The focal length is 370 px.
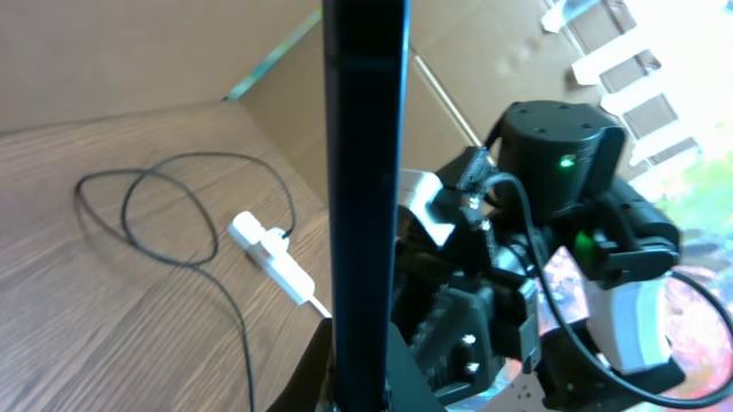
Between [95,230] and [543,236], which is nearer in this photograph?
[543,236]

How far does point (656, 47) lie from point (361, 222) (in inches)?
43.19

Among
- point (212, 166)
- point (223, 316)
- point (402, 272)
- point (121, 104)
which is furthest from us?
point (212, 166)

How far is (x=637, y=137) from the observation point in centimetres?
90.3

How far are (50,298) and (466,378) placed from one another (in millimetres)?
436

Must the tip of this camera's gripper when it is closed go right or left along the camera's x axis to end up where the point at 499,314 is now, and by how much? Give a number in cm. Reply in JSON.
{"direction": "right", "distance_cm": 7.4}

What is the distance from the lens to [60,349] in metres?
0.373

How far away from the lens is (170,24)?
0.520 m

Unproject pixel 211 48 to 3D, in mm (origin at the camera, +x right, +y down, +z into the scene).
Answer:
(-284, -288, 672)

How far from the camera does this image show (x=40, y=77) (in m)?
0.426

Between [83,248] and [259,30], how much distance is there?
1.740 ft

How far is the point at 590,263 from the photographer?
0.264 metres

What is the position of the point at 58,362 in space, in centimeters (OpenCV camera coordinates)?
(-30.7, 15.5, 36.6)

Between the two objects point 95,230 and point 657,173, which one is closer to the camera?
point 95,230

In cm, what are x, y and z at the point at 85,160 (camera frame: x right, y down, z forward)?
(-40.0, -6.5, 52.2)

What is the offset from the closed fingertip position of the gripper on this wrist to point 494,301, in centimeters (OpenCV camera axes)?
(7.0, 1.8, 10.8)

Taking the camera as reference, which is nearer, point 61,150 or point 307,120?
point 61,150

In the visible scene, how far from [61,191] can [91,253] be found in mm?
92

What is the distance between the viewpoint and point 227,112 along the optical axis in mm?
930

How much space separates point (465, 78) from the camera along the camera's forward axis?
92.0 centimetres

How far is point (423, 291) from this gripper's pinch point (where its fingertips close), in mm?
132

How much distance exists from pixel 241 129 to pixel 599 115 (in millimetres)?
851

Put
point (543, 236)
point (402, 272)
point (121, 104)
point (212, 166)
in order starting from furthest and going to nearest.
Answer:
point (212, 166)
point (121, 104)
point (543, 236)
point (402, 272)

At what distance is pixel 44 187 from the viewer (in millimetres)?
454

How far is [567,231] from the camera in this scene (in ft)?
0.898

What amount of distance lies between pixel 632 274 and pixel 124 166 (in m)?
0.652

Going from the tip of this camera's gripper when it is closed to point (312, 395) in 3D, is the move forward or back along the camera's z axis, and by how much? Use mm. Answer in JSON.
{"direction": "back", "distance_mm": 35}
